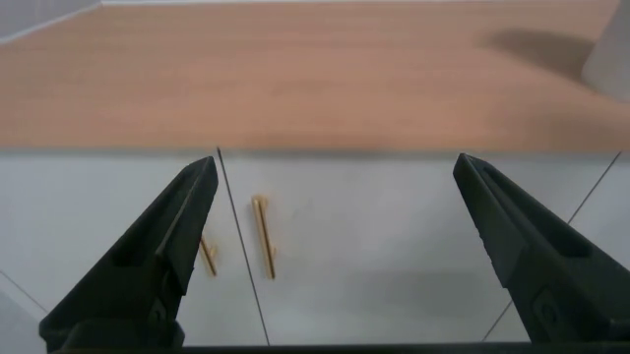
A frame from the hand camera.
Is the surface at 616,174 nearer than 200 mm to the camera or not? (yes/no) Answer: no
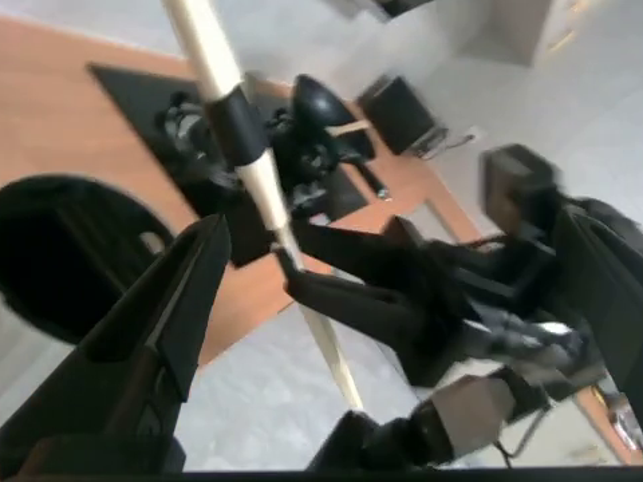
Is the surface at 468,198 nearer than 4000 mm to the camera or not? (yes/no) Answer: yes
